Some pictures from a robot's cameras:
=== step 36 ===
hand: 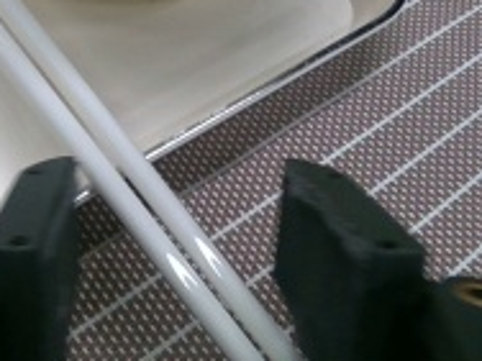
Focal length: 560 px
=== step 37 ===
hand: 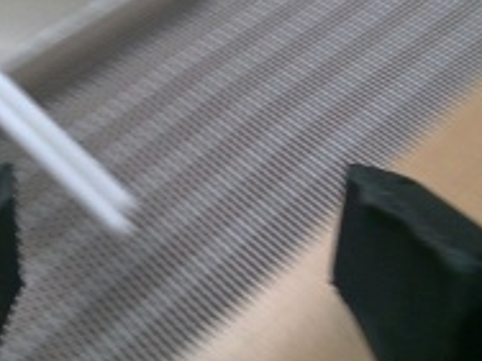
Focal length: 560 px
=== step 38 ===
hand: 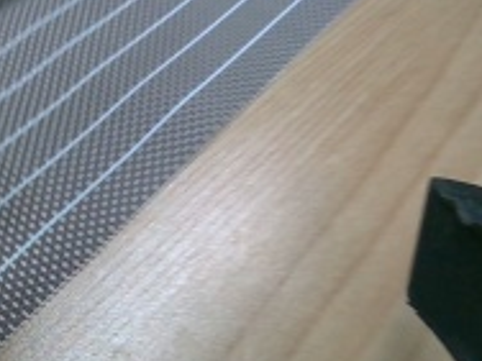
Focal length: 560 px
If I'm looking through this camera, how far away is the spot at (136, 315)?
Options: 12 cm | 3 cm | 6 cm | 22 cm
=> 12 cm
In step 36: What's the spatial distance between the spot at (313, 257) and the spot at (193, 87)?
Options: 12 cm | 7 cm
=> 7 cm
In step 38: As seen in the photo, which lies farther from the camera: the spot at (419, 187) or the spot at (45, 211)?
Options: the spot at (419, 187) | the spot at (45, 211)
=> the spot at (419, 187)
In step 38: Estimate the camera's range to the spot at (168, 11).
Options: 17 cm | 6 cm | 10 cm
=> 17 cm
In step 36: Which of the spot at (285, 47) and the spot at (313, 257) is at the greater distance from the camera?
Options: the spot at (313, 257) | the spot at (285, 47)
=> the spot at (285, 47)
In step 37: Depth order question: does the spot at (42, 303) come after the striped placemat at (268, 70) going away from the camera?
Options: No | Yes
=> No
